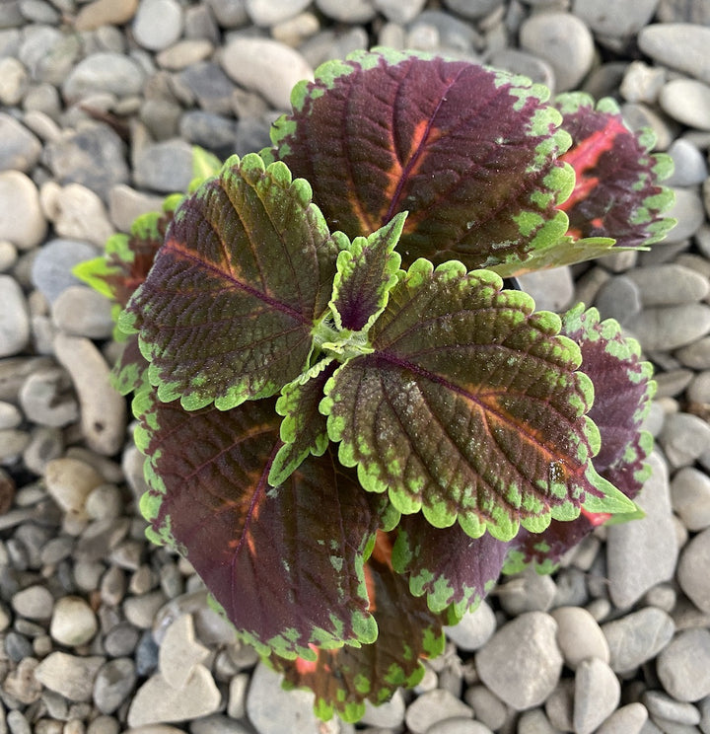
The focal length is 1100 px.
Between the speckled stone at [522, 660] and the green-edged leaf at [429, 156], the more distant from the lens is the speckled stone.
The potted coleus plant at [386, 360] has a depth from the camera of 26.9 cm.
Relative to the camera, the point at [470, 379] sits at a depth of 26.0 cm.
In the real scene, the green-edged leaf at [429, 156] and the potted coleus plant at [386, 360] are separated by 5.7 cm, point to point.
